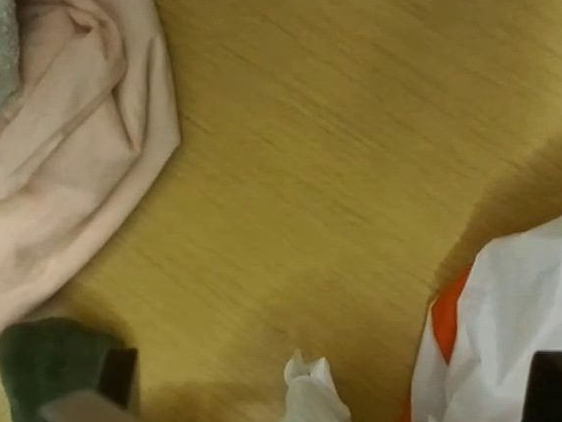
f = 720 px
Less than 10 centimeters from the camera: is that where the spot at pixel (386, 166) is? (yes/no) no
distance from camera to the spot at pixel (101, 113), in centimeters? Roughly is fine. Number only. 33
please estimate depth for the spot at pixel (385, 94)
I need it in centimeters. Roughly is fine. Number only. 34
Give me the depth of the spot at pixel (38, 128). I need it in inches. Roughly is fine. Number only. 13
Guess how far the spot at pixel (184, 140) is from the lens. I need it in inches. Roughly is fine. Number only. 14
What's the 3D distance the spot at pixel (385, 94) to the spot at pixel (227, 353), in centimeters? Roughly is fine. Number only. 15
